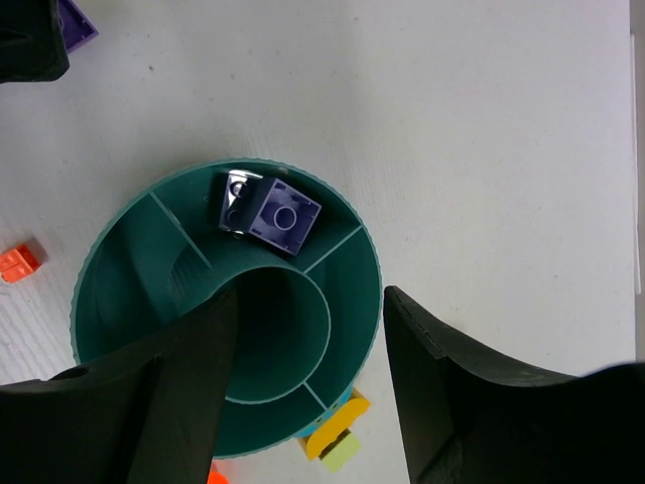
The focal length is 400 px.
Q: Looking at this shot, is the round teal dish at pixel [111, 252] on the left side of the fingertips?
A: yep
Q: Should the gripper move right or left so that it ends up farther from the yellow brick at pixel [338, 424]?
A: left
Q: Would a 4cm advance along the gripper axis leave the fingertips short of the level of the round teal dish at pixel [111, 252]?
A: yep
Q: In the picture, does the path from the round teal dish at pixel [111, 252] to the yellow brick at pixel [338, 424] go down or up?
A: down
